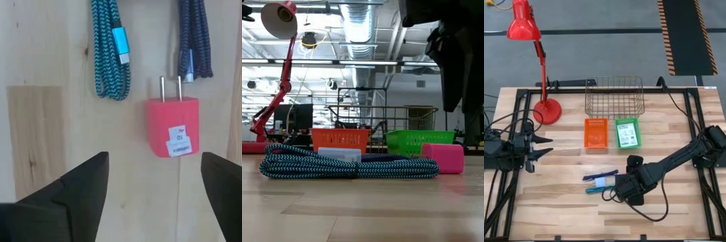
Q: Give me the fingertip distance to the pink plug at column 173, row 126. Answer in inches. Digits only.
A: 1.7
